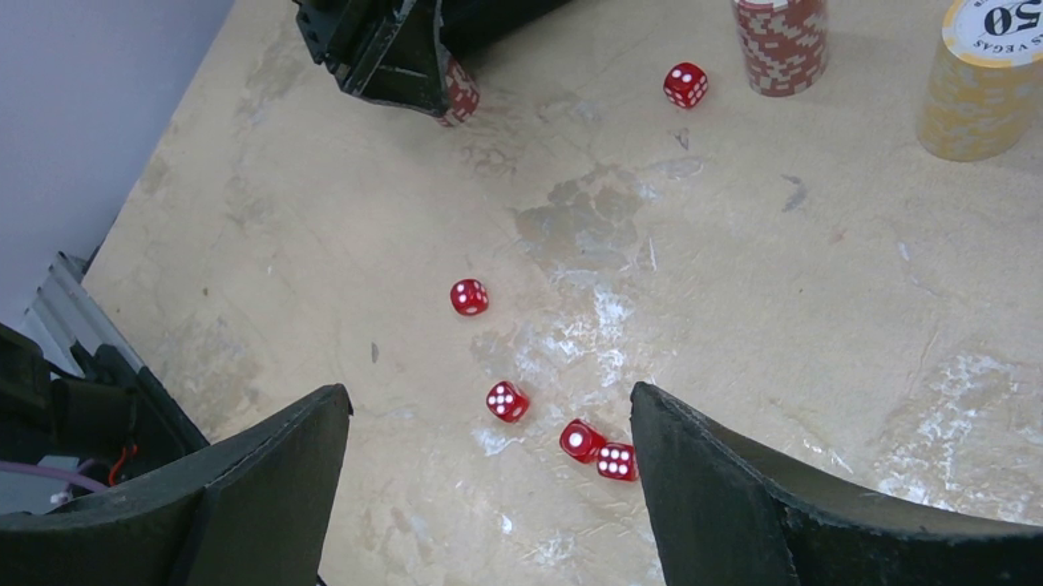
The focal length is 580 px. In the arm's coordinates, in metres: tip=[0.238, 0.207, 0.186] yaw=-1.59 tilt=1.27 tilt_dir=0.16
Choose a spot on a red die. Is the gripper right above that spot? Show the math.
Red die: pixel (684, 83)
Spot straight below the gripper: (658, 497)
Offset right in the picture ~ 0.050 m
Offset up in the picture ~ 0.213 m
Picture right, in the arm's axes = (cos(yaw), sin(yaw)) = (cos(-1.59), sin(-1.59)) = (-0.019, -1.000)
Picture up, in the arm's axes = (-sin(yaw), cos(yaw)) = (1.000, -0.019)
Move = offset right * picture right + offset up * picture up = 0.050 * (-0.019, -1.000) + 0.213 * (1.000, -0.019) = (0.212, -0.054) m
Goal = tip + move = (0.238, 0.207) + (0.212, -0.054) = (0.450, 0.153) m
Length of the move = sqrt(0.212**2 + (-0.054)**2) = 0.219 m
Lined up (within 0.02 m)? 0.219 >= 0.02, so no
